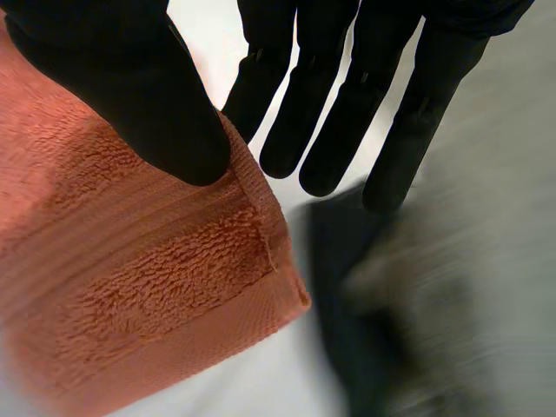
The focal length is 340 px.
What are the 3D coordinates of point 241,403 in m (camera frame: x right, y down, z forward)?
(-0.025, 0.146, 0.251)

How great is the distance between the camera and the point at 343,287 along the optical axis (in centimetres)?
28.3

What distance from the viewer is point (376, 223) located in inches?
11.24

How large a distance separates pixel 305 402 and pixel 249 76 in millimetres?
261

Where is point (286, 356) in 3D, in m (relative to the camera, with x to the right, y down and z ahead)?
(0.009, 0.125, 0.284)

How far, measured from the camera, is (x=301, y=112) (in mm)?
131

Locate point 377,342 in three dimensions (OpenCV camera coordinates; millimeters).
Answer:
(86, 115, 287)

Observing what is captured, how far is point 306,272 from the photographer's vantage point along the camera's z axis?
293mm

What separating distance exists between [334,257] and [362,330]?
0.066 m

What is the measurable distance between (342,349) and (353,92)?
23.3cm

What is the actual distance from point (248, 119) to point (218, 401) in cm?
20.7

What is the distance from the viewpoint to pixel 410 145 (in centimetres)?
11.4

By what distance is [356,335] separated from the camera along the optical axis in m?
0.287

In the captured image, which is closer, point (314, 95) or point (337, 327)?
point (314, 95)

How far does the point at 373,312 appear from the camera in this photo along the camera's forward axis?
0.936 ft

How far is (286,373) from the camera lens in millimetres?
279

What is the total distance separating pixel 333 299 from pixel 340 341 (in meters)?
0.038

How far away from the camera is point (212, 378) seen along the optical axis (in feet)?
0.804

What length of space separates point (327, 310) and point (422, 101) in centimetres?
21.4
